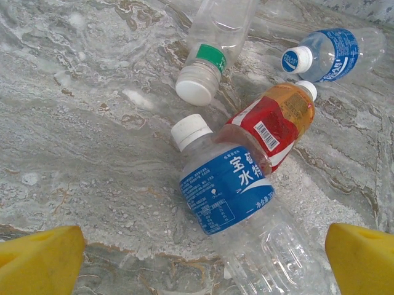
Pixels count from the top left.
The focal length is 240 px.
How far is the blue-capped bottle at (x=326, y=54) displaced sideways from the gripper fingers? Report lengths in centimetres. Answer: right 14 cm
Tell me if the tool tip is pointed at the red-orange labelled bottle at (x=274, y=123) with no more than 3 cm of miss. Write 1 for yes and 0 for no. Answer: 0
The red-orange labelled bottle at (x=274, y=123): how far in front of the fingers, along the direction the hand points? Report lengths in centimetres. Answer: 13 cm
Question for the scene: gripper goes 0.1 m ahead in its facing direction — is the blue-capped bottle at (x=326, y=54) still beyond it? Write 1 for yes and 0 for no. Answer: 1
